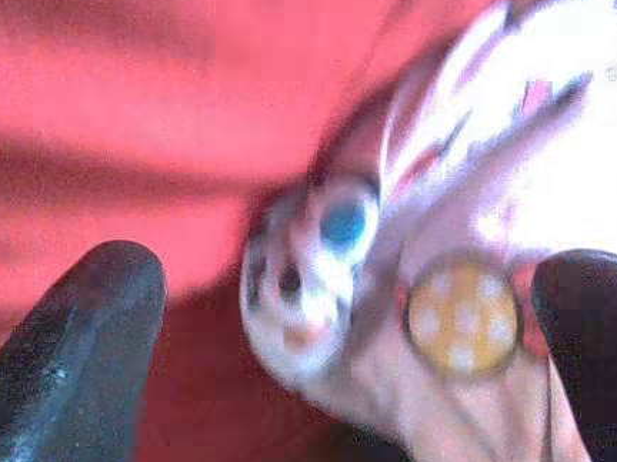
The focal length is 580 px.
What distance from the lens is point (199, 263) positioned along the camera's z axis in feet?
0.96

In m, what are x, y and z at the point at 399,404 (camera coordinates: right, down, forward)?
(0.050, 0.098, 0.323)

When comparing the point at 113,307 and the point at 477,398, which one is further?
the point at 477,398

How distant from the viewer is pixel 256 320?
0.32m

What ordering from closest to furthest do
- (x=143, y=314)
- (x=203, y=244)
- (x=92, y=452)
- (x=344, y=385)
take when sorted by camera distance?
(x=92, y=452) → (x=143, y=314) → (x=203, y=244) → (x=344, y=385)

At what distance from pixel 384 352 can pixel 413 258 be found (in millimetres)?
55

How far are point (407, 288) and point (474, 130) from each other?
9.5 cm

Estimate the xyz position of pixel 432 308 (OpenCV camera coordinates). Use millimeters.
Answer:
(67, 43, 316)

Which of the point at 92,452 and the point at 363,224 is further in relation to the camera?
the point at 363,224

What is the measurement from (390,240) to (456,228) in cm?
3.6

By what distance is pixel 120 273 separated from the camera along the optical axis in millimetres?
87

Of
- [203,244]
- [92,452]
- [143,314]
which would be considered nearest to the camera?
[92,452]

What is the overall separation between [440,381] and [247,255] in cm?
12.5

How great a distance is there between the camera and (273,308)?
0.32m

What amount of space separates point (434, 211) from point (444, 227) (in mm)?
10

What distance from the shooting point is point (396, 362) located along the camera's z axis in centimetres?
32.1

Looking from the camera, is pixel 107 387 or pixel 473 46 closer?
pixel 107 387

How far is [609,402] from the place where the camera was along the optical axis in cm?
8.1

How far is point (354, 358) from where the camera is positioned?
336 mm

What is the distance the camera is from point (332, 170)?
30.9 cm

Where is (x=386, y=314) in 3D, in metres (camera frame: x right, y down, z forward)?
(0.044, 0.048, 0.331)

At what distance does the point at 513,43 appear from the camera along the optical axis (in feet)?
1.08

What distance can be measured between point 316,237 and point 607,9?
243 mm
